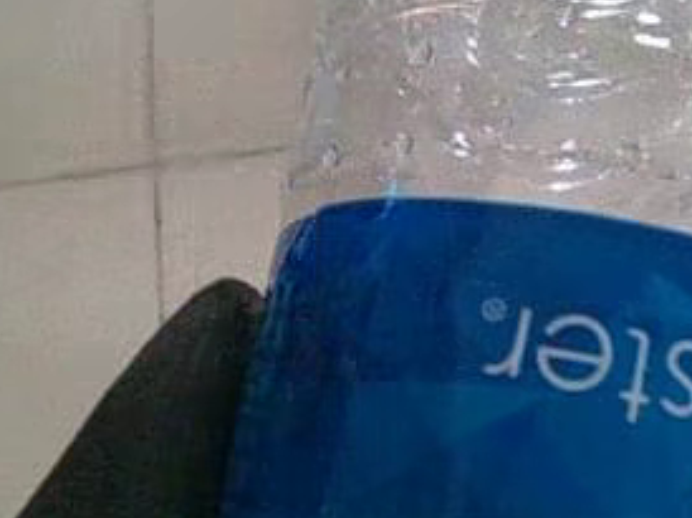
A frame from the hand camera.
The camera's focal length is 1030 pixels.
The photo places the spot at (589, 11) at a depth of 8.5 cm.
The range from the camera to the spot at (203, 69) is 71.2 cm.
Of the spot at (425, 430) and the spot at (205, 301), the one nearer the lens is the spot at (425, 430).
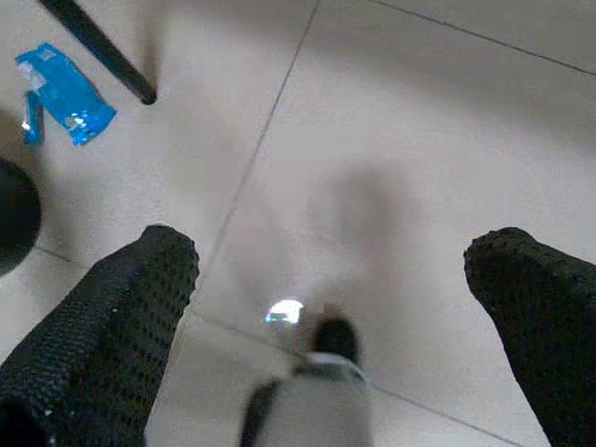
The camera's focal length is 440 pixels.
The photo places the spot at (399, 426) at a depth of 58.0 cm.
The range from the camera to the spot at (56, 238) is 63.1 cm.
